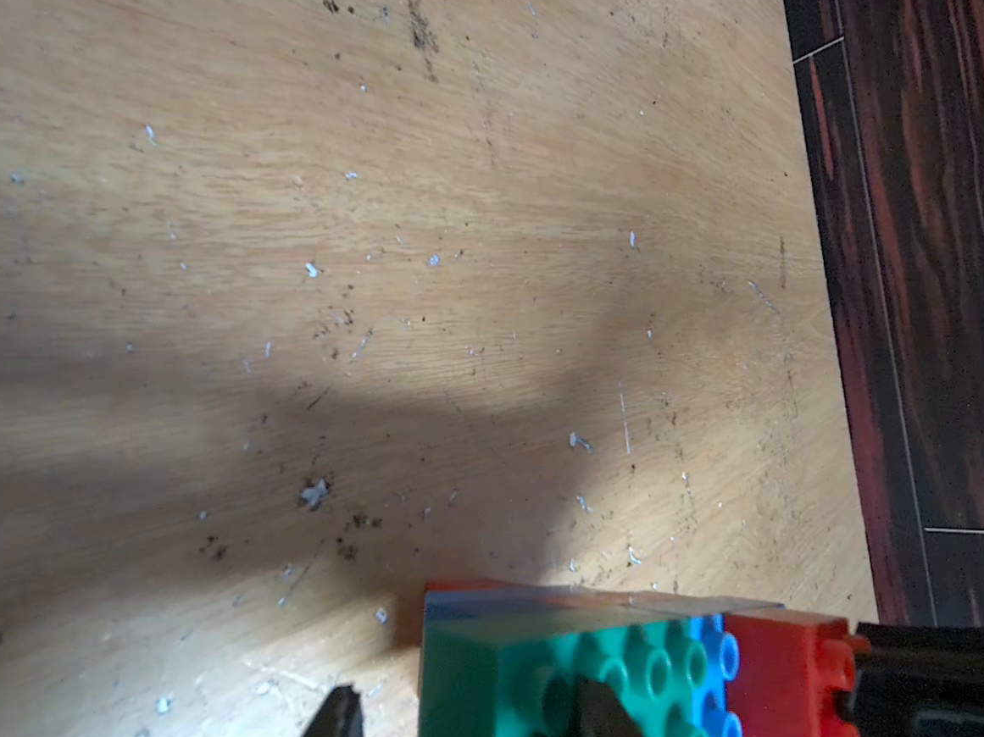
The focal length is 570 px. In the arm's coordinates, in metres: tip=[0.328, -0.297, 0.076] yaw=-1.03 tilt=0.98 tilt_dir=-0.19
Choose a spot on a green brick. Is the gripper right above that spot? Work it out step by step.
Green brick: at (487, 719)
Going straight down, the gripper lands at: (457, 710)
Offset right in the image ≈ -0.007 m, ignoring height (the point only appears right of the landing spot because of the viewpoint)
Offset up in the image ≈ 0.003 m
Image right, in the arm's axes = (cos(yaw), sin(yaw)) = (cos(-1.03), sin(-1.03)) = (0.515, -0.857)
Image up, in the arm's axes = (-sin(yaw), cos(yaw)) = (0.857, 0.515)
Move = offset right * image right + offset up * image up = -0.007 * (0.515, -0.857) + 0.003 * (0.857, 0.515) = (-0.001, 0.008) m
Goal = tip + move = (0.328, -0.297) + (-0.001, 0.008) = (0.327, -0.289) m
Distance to move = sqrt((-0.001)^2 + 0.008^2) = 0.008 m
Lined up (within 0.02 m)? 0.008 < 0.02, so yes
